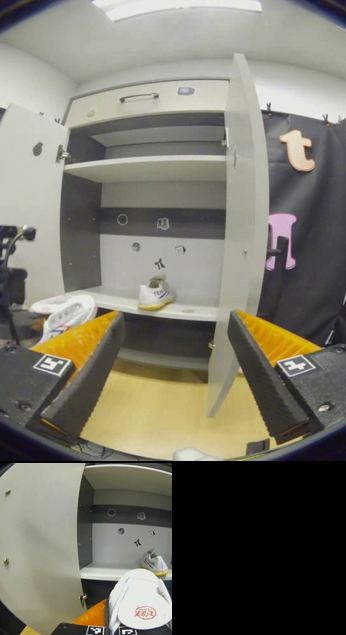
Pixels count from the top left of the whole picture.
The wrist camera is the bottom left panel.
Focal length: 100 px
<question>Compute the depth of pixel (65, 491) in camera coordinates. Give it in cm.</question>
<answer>20.2 centimeters</answer>
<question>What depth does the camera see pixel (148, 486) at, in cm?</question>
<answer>32.0 centimeters</answer>
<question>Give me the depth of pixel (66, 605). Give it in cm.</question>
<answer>22.6 centimeters</answer>
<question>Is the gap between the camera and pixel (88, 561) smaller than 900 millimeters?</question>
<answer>Yes</answer>
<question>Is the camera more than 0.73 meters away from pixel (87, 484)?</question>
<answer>No</answer>
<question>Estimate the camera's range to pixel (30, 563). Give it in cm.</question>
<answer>13.9 centimeters</answer>
